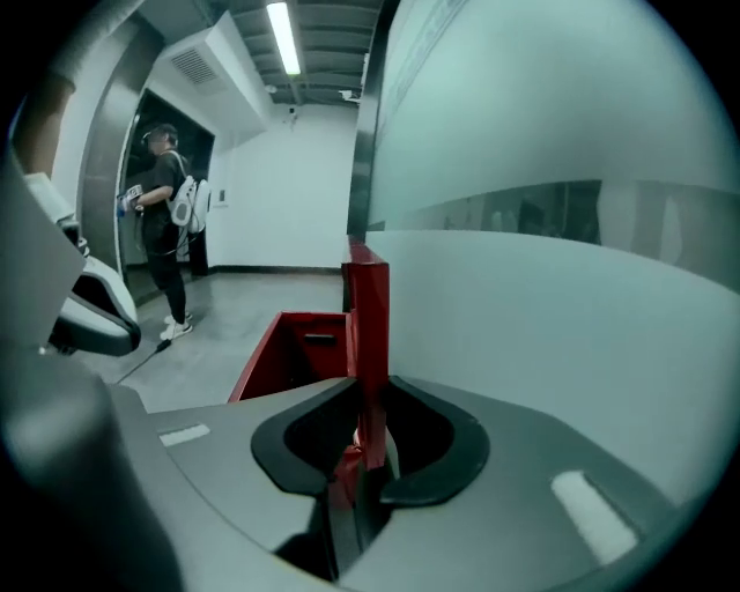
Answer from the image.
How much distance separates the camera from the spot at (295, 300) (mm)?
2015 millimetres.
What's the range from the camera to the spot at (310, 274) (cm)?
The depth is 311.9 centimetres.
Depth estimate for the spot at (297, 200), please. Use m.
It's about 2.781 metres away.
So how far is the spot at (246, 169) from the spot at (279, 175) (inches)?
That's roughly 25.9 inches.
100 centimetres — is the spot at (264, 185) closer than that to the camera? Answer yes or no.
No
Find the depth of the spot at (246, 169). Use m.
Roughly 2.389 metres.
